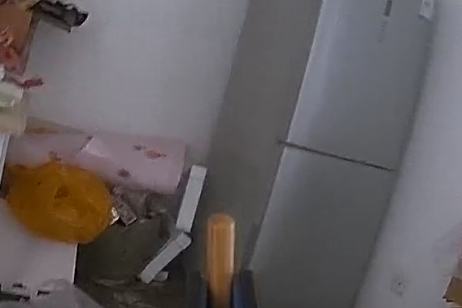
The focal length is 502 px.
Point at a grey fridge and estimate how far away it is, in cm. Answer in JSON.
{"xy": [333, 119], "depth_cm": 179.2}
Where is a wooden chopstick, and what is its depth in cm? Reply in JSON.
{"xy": [220, 249], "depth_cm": 13.1}
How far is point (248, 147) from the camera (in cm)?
195.7
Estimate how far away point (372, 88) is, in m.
1.826
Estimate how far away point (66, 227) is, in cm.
156.6
